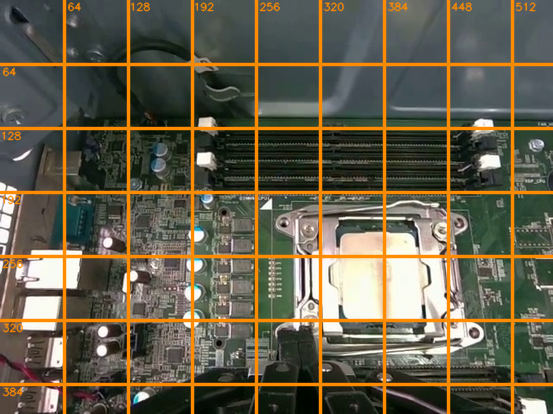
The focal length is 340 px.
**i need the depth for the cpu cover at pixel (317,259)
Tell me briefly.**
Around 172 mm.

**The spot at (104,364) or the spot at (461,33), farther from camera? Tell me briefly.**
Farther: the spot at (104,364)

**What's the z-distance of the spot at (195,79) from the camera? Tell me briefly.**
168 mm.

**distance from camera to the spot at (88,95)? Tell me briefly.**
It's about 152 mm away.

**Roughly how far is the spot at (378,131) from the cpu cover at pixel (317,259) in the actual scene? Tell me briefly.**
Approximately 81 mm.

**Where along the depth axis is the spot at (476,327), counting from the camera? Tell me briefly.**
The depth is 168 mm.

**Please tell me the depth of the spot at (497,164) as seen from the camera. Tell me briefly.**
That's 173 mm.

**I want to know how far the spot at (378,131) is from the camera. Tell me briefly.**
Looks like 193 mm.

